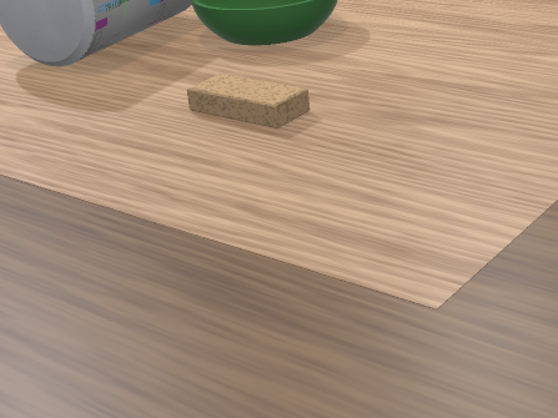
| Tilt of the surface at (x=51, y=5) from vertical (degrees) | 0 deg |
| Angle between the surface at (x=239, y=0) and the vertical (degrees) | 33 deg |
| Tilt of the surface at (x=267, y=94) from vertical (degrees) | 90 deg |
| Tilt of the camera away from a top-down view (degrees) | 64 deg |
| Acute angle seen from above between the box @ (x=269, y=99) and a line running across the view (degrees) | 39 deg |
